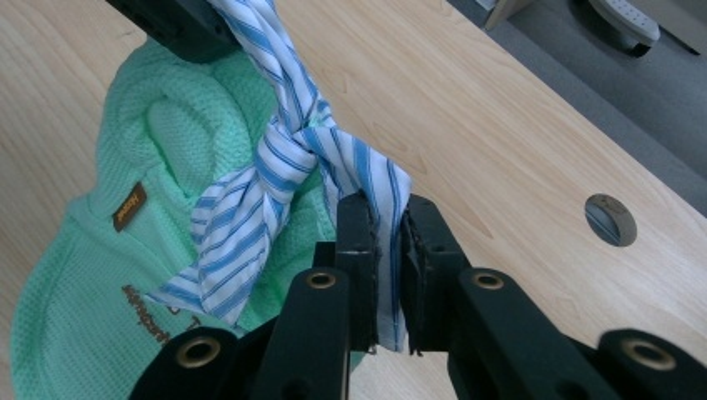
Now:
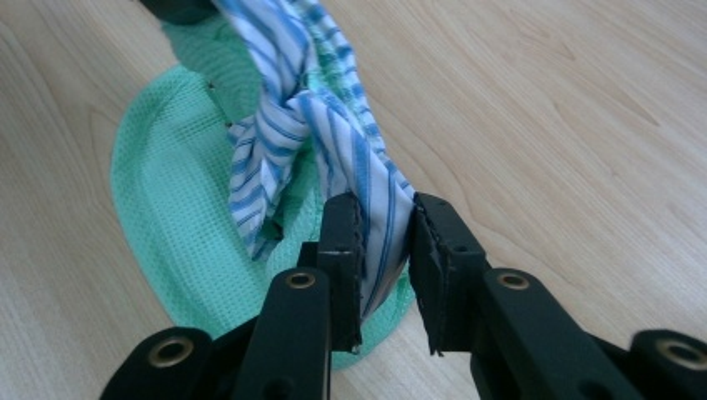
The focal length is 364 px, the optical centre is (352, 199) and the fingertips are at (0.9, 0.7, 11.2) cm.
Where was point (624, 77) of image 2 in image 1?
[470, 189]
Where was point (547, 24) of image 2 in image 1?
[407, 136]
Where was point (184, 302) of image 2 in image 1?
out of view
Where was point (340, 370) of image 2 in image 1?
out of view
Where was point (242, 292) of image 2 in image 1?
out of view
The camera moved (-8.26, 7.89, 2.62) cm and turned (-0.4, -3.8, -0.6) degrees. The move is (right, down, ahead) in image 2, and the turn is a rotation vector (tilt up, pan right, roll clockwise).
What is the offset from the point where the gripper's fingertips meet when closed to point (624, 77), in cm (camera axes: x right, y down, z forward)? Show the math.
In image 1: (470, 189)
Lens distortion: small
Without the rotation = (470, 189) rotated by (0.4, 3.8, 0.6) degrees = (497, 188)
Disparity in x = 497 - 624 = -127 px
Pixels from centre = 497 - 352 = 145 px
Depth = (focal length * move right - pixels from centre * move ahead) / disparity = (364 * (-8.26) - 145 * 2.62) / (-127) = (-3006.64 - 379.9) / (-127) = -3386.54 / (-127) = 26.7 cm
Right of the camera ~ 20.2 cm
Down from the camera ~ -9.1 cm
From the fingertips = (right, down, depth) - fingertips = (20.2, -9.1, 26.7) - (0.9, 0.7, 11.2) = (19.3, -9.8, 15.5) cm
Between the fingers? no
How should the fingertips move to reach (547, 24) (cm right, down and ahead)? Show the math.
In image 1: (407, 136)
Lens distortion: small
Without the rotation = (407, 136) rotated by (0.4, 3.8, 0.6) degrees = (433, 133)
Disparity in x = 433 - 547 = -114 px
Pixels from centre = 433 - 352 = 81 px
Depth = (focal length * move right - pixels from centre * move ahead) / disparity = (364 * (-8.26) - 81 * 2.62) / (-114) = (-3006.64 - 212.22) / (-114) = -3218.86 / (-114) = 28.2 cm
Right of the camera ~ 15.3 cm
Down from the camera ~ -13.8 cm
From the fingertips = (right, down, depth) - fingertips = (15.3, -13.8, 28.2) - (0.9, 0.7, 11.2) = (14.4, -14.5, 17.0) cm
Between the fingers? no
